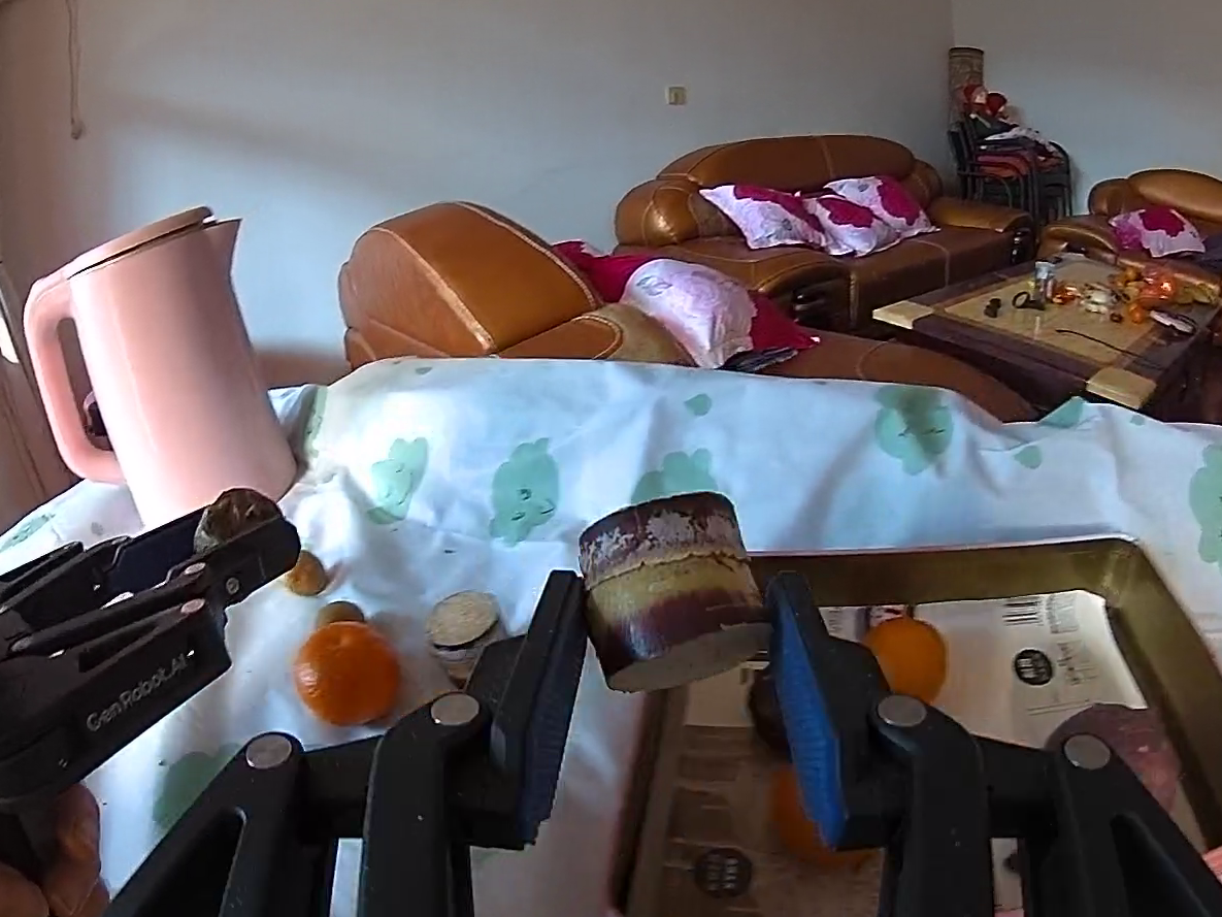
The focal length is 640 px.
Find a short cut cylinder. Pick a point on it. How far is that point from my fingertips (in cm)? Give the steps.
Where the fingertips would meet: pixel (676, 600), depth ≈ 12.9 cm
Short cut cylinder: pixel (672, 588), depth ≈ 10.5 cm
Ahead = object depth − fingertip depth = 10.5 − 12.9 = -2.4 cm
Right of the fingertips ≈ -0.1 cm
Down from the fingertips ≈ -0.9 cm
Distance = √(ahead² + right² + down²) = √((-2.4)² + (-0.1)² + (-0.9)²) = 2.6 cm
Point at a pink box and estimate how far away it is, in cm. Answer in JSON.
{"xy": [1181, 624], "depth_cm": 16.8}
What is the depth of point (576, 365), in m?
0.38
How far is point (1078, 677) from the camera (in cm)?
20.4
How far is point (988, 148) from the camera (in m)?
3.33
